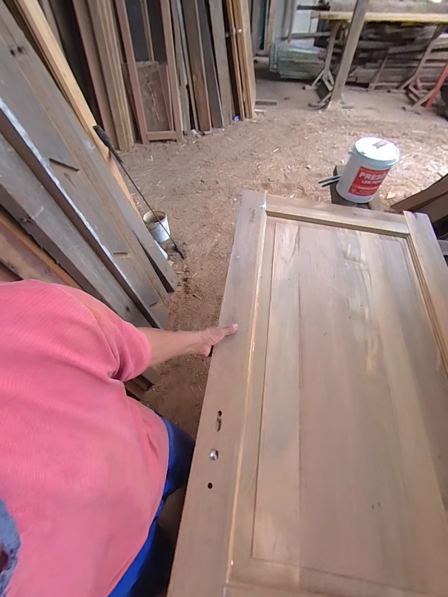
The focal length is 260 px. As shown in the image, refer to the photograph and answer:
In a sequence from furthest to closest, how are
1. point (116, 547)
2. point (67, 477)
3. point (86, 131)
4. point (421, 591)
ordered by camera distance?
point (86, 131) > point (421, 591) > point (116, 547) > point (67, 477)

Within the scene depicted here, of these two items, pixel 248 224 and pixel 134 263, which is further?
pixel 134 263

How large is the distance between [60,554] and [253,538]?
46.9cm

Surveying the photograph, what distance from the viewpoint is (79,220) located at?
944 millimetres

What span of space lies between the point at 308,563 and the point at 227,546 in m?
0.17

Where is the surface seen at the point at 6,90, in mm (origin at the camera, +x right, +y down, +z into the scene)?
(-534, -511, 644)

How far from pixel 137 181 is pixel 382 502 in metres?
2.85

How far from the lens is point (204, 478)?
1.930 feet

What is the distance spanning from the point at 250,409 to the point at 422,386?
51.7cm

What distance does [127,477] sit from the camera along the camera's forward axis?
1.041 feet

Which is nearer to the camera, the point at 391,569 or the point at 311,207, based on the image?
the point at 391,569

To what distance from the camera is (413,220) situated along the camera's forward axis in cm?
111.6

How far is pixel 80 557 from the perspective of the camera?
262 mm

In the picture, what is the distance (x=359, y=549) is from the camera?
1.812ft

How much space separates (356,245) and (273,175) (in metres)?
1.96

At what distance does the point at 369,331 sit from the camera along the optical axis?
2.675ft

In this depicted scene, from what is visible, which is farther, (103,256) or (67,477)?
(103,256)

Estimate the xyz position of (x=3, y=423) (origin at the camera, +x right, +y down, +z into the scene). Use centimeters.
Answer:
(-15.5, 8.8, 18.4)

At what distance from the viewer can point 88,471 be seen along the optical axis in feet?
0.83

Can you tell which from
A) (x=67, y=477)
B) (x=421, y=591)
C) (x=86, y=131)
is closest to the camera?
(x=67, y=477)

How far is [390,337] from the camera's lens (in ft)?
2.69

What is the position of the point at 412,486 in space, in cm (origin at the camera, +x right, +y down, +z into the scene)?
(43.2, 43.1, 60.0)

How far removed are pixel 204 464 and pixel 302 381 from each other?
1.088 feet
